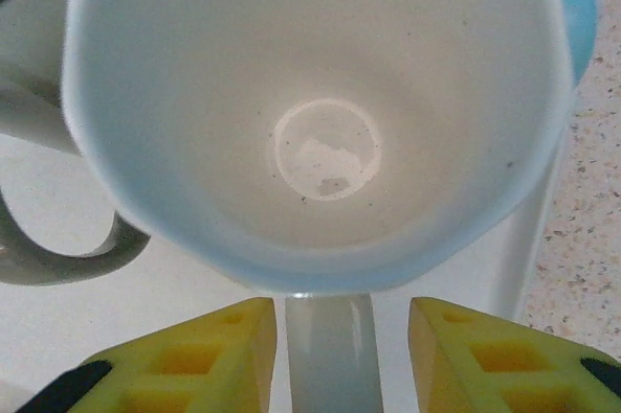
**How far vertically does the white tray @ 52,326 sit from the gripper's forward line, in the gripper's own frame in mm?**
down by 59

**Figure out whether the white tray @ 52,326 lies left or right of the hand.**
left

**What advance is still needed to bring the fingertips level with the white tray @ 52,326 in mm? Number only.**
50

